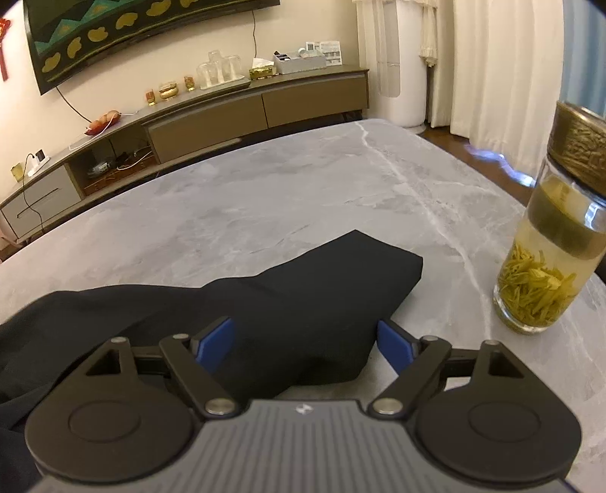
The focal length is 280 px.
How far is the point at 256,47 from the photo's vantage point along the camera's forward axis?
1301mm

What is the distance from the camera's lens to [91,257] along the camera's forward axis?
30.1 cm

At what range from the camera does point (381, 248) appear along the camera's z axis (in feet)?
0.660

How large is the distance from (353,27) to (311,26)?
29.0 cm

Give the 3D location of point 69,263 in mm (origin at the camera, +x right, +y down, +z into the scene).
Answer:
(-329, 5, 302)

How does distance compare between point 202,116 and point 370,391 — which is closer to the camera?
point 370,391

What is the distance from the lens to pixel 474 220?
264 mm

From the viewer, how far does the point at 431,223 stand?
10.52 inches

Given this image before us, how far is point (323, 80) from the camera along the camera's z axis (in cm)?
123.8

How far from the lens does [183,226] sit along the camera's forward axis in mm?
313

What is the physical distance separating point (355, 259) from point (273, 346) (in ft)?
0.293

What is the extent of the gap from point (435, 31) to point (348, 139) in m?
1.413

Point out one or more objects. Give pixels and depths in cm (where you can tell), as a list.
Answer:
- black garment (303, 292)
- TV cabinet (212, 118): 119.1 cm
- glass tea bottle (549, 258)
- grey marble table (303, 182): 34.7 cm

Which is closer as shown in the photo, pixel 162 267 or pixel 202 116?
pixel 162 267

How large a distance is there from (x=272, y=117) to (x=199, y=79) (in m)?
0.532

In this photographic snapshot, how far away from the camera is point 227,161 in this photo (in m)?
0.428

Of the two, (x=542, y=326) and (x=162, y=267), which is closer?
(x=542, y=326)

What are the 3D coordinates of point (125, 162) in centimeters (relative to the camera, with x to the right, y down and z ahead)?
(-96.9, -52.8, 126.7)
